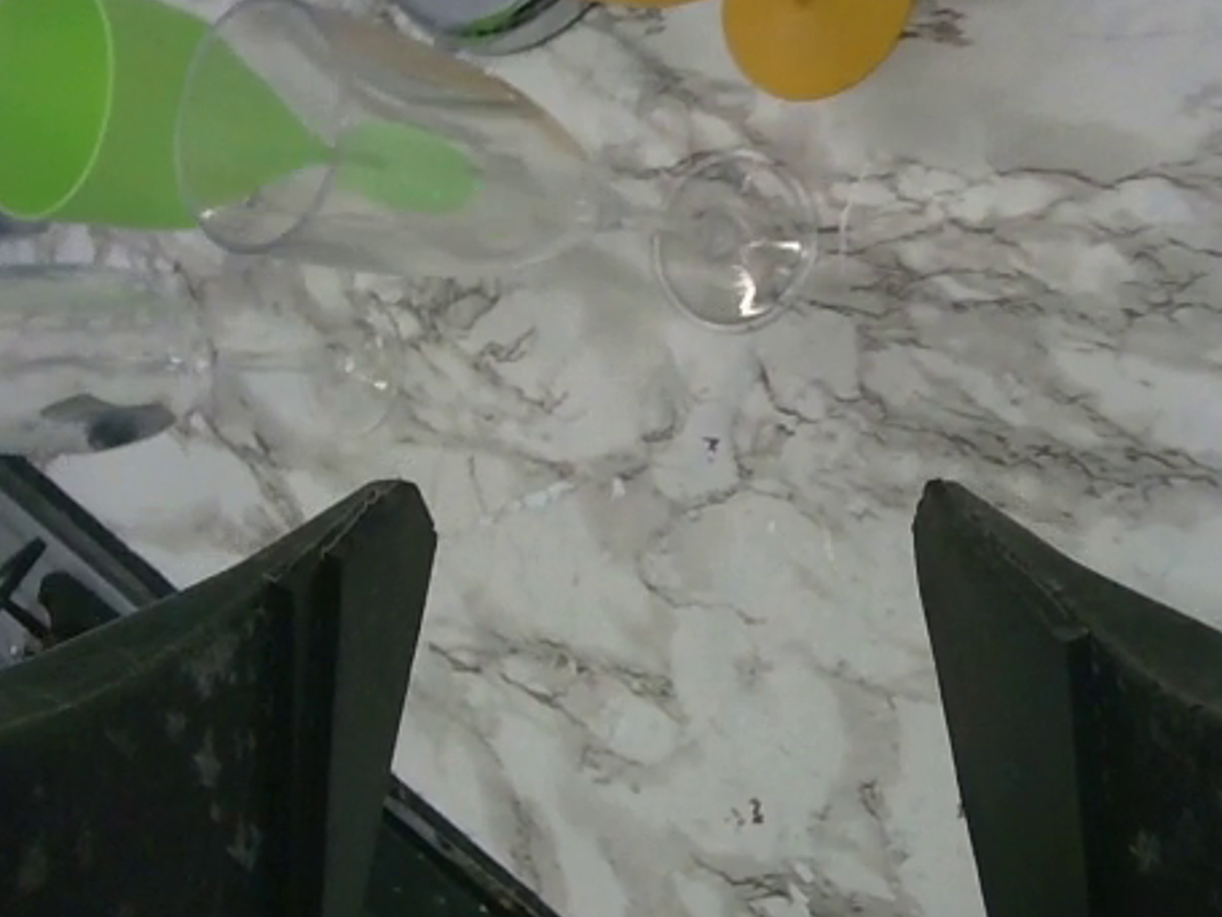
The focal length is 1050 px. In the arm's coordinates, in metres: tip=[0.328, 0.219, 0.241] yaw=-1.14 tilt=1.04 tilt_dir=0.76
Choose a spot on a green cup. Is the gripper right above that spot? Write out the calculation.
Green cup: at (76, 73)
Going straight down, the gripper lands at: (1027, 471)
Gap right in the picture ≈ -0.285 m
Gap up in the picture ≈ 0.143 m
Picture right, in the arm's axes = (cos(yaw), sin(yaw)) = (cos(-1.14), sin(-1.14)) = (0.418, -0.909)
Picture up, in the arm's axes = (-sin(yaw), cos(yaw)) = (0.909, 0.418)
Move = gap right * picture right + gap up * picture up = -0.285 * (0.418, -0.909) + 0.143 * (0.909, 0.418) = (0.011, 0.319) m
Goal = tip + move = (0.328, 0.219) + (0.011, 0.319) = (0.339, 0.538) m
Length of the move = sqrt(0.011^2 + 0.319^2) = 0.319 m
Lined up (within 0.02 m)? 0.319 >= 0.02, so no
